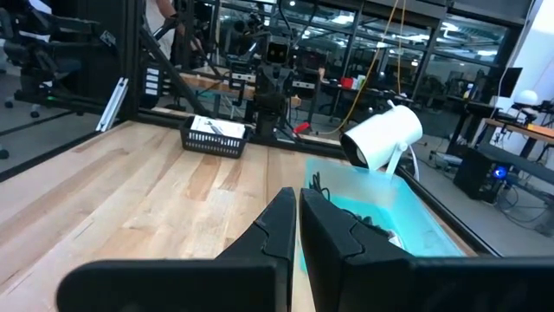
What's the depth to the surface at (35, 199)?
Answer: Around 36.5 cm.
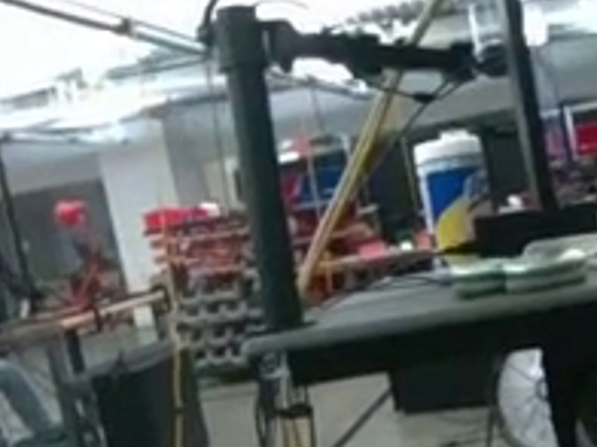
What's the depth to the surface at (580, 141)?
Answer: Around 358.6 cm.
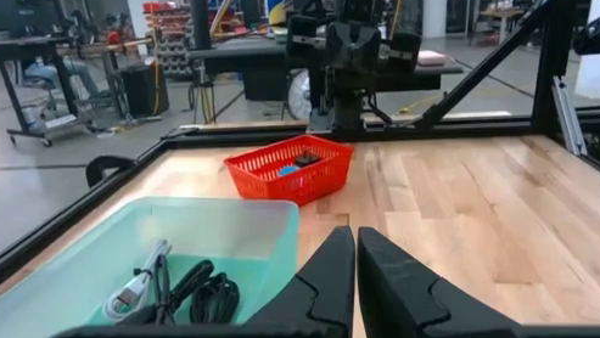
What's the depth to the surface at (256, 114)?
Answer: Around 326.0 cm.
